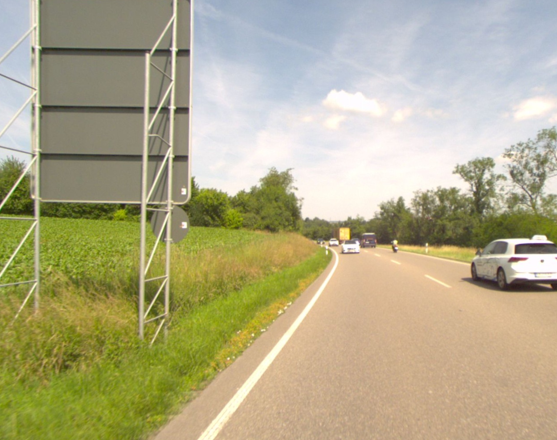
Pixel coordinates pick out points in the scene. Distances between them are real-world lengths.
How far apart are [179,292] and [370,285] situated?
6.60 meters

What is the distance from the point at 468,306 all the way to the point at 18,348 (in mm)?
8002

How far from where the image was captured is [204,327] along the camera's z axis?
7.96 meters

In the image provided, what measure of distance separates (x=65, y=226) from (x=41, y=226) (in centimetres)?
245

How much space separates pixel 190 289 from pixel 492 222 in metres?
72.4

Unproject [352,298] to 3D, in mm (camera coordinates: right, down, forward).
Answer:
(2095, 2189, 10950)

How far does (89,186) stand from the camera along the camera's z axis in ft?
23.3

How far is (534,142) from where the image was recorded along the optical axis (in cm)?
5165

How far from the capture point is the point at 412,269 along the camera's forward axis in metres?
19.1

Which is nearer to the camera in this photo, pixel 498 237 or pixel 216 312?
pixel 216 312

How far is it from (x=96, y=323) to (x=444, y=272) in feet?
48.3

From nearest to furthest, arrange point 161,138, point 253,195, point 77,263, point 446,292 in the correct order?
1. point 161,138
2. point 446,292
3. point 77,263
4. point 253,195

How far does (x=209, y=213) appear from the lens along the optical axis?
189 feet

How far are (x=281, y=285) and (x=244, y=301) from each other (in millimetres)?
2307

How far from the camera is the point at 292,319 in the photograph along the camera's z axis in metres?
8.73

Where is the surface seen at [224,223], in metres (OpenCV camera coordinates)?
(-6.55, 0.68, 57.84)

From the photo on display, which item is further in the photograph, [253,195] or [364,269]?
[253,195]

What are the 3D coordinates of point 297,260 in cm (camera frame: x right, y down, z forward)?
(143, 257, 2570)

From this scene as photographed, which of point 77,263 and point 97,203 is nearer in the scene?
point 97,203

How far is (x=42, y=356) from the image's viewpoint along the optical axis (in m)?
5.27

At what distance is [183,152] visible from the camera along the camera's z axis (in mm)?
6748

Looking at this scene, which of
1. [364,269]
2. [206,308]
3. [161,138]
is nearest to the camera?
[161,138]

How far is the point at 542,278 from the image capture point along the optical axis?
7995 mm
